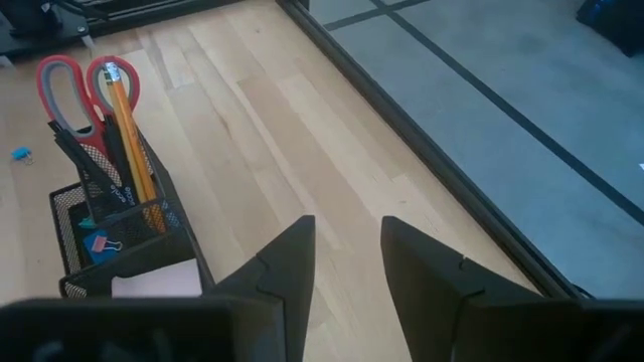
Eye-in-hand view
The horizontal offset in the image from the tool tip to the small blue clip located at (21, 154) is 35.5 cm to the left.
Measured along the approach axis, the fingertips are short of the small blue clip located at (21, 154) by 26.2 cm.
